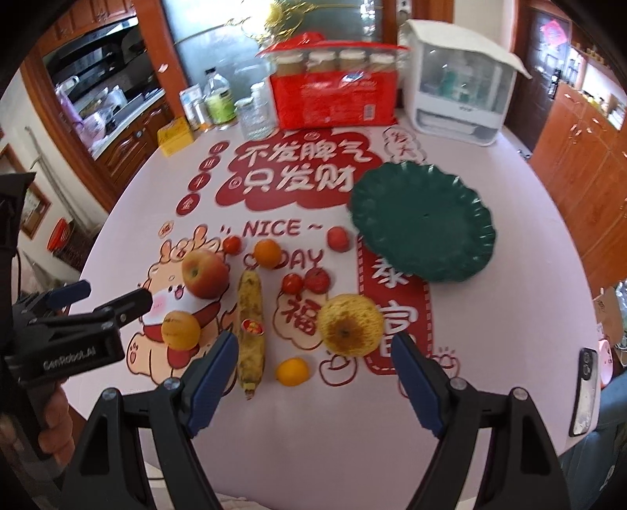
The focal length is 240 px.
Which of the two gets the smaller horizontal pixel coordinate, the banana or the pear? -> The banana
Suppose the empty green scalloped plate at x=423, y=222 exactly fills one box and the pear exactly fills another. Which box holds the pear, the bigger box or the smaller box? -> The smaller box
Shooting from very close at one fixed distance, which of the pear or the empty green scalloped plate at x=423, y=222 would need more photos stitched together to cover all of it? -> The empty green scalloped plate
If the banana and the pear swapped places, on which side of the pear would the banana then be in the image, right or left? -> Right
